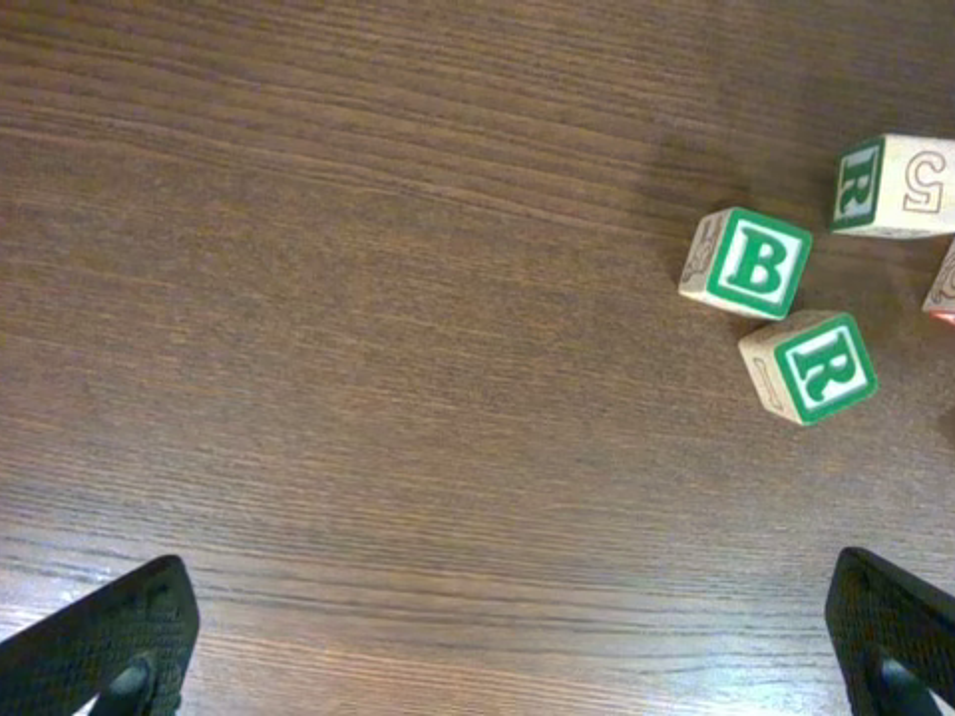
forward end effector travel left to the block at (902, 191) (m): 0.14
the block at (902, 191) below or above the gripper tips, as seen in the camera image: above
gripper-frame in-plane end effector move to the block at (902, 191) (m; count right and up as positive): [0.13, 0.03]
